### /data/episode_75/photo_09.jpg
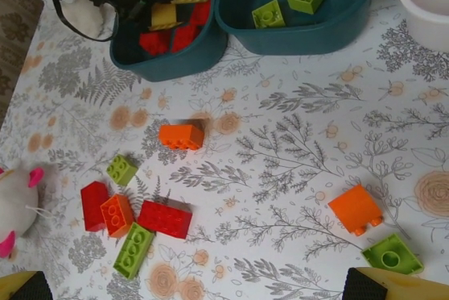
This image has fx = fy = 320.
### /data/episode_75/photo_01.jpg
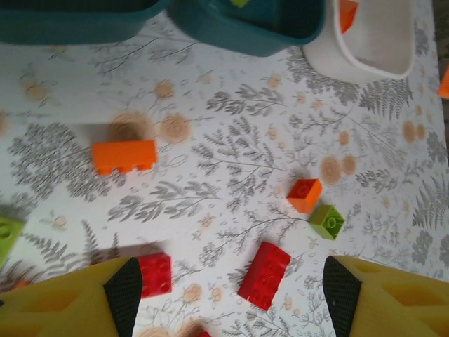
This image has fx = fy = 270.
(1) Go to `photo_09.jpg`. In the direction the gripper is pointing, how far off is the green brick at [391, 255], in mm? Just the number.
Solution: 125
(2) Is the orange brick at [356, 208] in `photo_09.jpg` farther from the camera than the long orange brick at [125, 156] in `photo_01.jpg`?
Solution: Yes
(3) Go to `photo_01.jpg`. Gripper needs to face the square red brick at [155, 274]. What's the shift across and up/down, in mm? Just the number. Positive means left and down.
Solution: (+63, +109)
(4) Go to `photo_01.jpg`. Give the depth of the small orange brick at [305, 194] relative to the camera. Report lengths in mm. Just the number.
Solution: 314
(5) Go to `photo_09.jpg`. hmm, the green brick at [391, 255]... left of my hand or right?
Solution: right
